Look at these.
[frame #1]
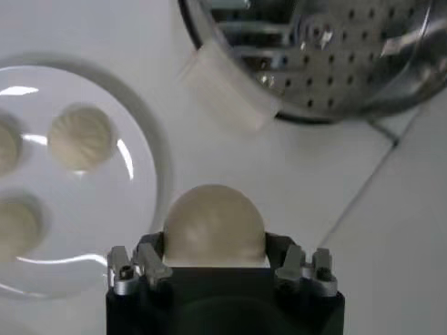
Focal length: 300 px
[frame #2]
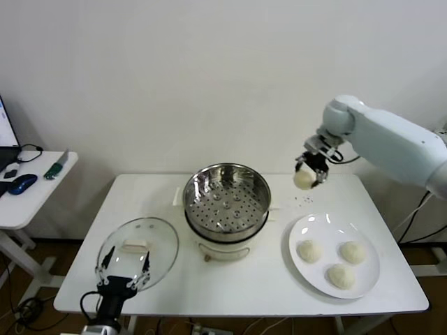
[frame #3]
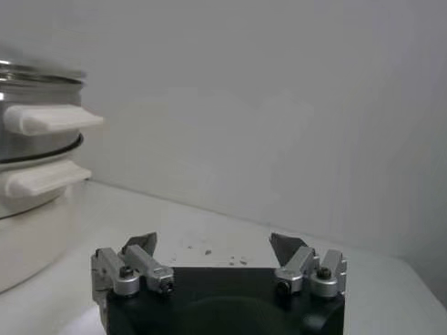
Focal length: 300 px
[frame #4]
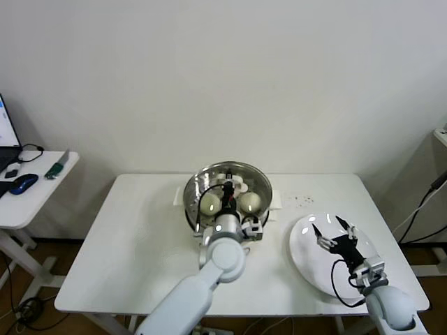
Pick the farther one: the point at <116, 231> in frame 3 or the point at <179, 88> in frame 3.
the point at <179, 88> in frame 3

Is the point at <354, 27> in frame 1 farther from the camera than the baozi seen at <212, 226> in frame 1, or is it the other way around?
the point at <354, 27> in frame 1

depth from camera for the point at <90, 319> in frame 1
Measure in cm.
44.3 centimetres

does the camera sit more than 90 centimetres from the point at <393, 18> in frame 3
no

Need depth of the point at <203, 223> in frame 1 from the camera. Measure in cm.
22.0 centimetres

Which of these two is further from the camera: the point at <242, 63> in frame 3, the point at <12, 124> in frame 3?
the point at <242, 63> in frame 3

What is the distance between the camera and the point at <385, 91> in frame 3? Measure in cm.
50.4 centimetres

